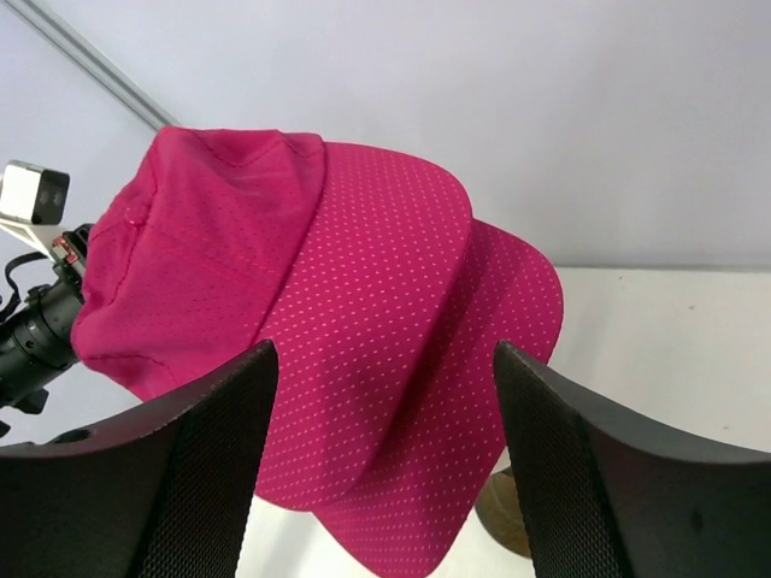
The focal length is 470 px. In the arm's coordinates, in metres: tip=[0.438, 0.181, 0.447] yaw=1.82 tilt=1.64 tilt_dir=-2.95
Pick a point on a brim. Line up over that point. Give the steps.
Brim: pixel (386, 301)
Where the gripper would land: (468, 409)
Offset right in the image ≈ -0.013 m
Offset up in the image ≈ 0.035 m
Image right, in the arm's axes = (cos(yaw), sin(yaw)) = (cos(1.82), sin(1.82)) = (-0.247, 0.969)
Image up, in the arm's axes = (-sin(yaw), cos(yaw)) = (-0.969, -0.247)
Move = offset right × image right + offset up × image up = -0.013 × (-0.247, 0.969) + 0.035 × (-0.969, -0.247) = (-0.031, -0.021) m
Target = tip + move = (0.438, 0.181) + (-0.031, -0.021) = (0.407, 0.160) m
Distance to move = √((-0.031)² + (-0.021)²) = 0.037 m
Already lined up (within 0.02 m)? 0.037 ≥ 0.02, so no
